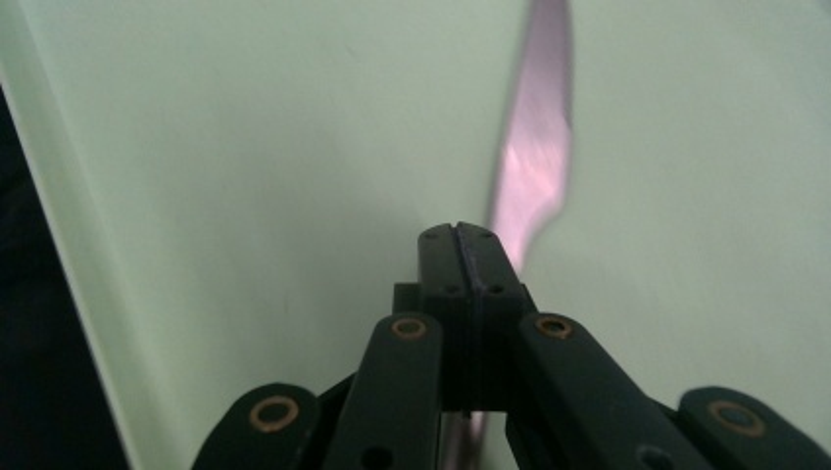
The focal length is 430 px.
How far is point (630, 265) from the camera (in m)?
0.130
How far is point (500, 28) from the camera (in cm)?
14.8
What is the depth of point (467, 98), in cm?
14.6
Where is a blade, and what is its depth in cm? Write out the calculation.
Pixel: (537, 138)
Endpoints: (509, 130), (569, 140)
Apparent span = sqrt((569 - 509)^2 + (140 - 130)^2) = 61 px
True span: about 2.0 cm
Distance from the camera = focal length * true span / apparent span = 430 * 2.0 / 61 = 14.1 cm
